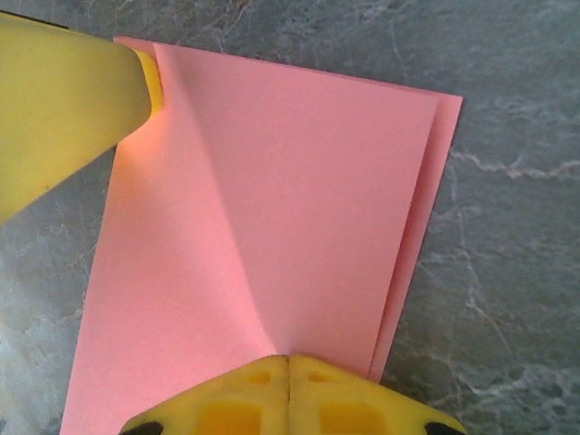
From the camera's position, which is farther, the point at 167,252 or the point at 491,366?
the point at 167,252

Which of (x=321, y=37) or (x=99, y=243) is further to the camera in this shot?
(x=99, y=243)

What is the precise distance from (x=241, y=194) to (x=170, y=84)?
3.6 cm

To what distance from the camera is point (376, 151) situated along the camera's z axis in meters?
0.073

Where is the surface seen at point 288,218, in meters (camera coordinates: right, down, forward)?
(0.000, 0.000, 0.087)

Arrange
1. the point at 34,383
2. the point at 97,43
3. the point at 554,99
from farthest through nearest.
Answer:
the point at 34,383 → the point at 97,43 → the point at 554,99

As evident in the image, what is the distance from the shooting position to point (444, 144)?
0.219 ft

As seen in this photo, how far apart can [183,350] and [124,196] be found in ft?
0.157

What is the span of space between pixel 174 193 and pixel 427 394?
0.075 m

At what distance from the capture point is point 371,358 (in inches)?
3.17

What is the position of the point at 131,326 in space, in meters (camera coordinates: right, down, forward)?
(-0.048, 0.033, 0.130)

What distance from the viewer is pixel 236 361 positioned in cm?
10.2

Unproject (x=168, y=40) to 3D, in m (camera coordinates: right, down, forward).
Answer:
(-0.031, -0.045, 0.109)

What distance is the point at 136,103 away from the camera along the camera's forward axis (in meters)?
0.088

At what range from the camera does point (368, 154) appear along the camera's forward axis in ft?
0.244

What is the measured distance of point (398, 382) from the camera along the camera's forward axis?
78 mm

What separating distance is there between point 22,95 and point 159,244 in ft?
0.184

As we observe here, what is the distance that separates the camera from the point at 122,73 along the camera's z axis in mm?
82

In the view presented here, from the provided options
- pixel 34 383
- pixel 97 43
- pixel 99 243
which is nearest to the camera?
pixel 97 43

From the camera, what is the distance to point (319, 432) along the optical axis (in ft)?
0.202

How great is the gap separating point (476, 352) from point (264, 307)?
0.044 metres

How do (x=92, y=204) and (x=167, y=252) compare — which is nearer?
(x=167, y=252)
